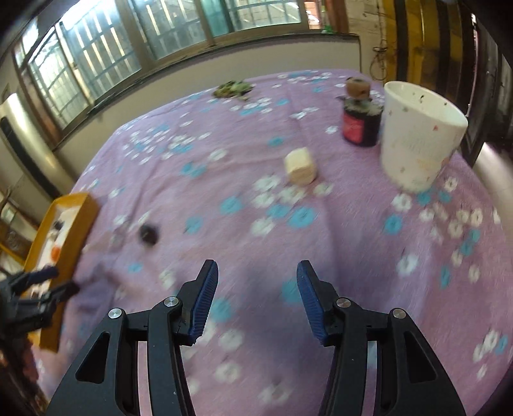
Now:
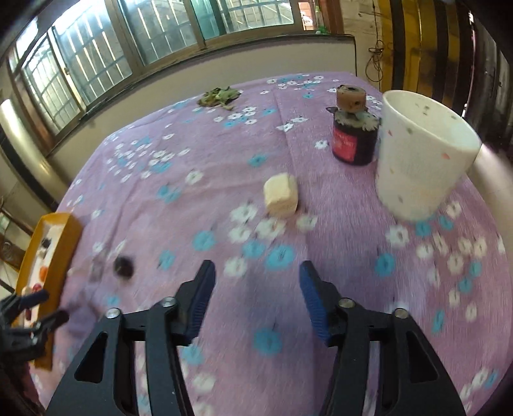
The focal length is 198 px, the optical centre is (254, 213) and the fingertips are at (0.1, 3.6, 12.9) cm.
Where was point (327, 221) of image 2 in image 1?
[341, 189]
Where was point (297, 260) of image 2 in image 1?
[316, 220]
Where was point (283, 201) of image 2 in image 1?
[303, 169]
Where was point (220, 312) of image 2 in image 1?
[249, 267]
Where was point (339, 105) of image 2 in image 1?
[347, 94]
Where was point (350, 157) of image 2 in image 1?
[358, 139]
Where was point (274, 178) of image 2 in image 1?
[294, 152]
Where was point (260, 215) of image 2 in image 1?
[282, 184]
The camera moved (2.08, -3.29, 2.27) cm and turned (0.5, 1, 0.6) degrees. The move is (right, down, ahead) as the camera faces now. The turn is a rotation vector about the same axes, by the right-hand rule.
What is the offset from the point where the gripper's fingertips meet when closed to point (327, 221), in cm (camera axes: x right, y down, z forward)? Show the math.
Match in image 1: (341, 189)
Lens distortion: too large to triangulate
Depth ≈ 17.8 cm
Right of the camera ≈ 6.9 cm
Down from the camera ≈ 0.8 cm
Offset = (right, down, depth) − fingertips = (6.9, 0.8, 17.8) − (0.1, 3.6, 12.9) = (6.8, -2.8, 4.9) cm
Between the fingers? no
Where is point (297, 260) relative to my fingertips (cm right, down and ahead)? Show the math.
Match in image 1: (316, 220)
Lens distortion: small
Corrected for the turn = (316, 220) rotated by (-0.5, -1, -0.6) degrees = (312, 221)
Parallax in y = 221 − 260 = -39 px
Pixels from centre = 221 − 213 = 8 px
Depth = (focal length × move down − pixels from centre × move ahead) ÷ parallax = (198 × (-3.29) − 8 × 2.27) ÷ (-39) = (-651.42 − 18.16) ÷ (-39) = -669.58 ÷ (-39) = 17.2 cm
Right of the camera ≈ 3.8 cm
Down from the camera ≈ 4.3 cm
Offset = (right, down, depth) − fingertips = (3.8, 4.3, 17.2) − (0.1, 3.6, 12.9) = (3.7, 0.7, 4.3) cm
Between the fingers? no
